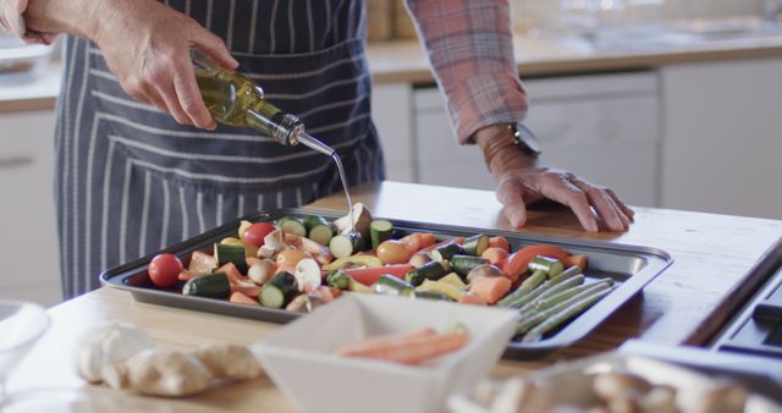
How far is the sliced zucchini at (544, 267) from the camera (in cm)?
129.4
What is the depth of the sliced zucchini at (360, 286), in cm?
125.5
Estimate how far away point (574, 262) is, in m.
1.349
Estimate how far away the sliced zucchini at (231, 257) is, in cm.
133.4
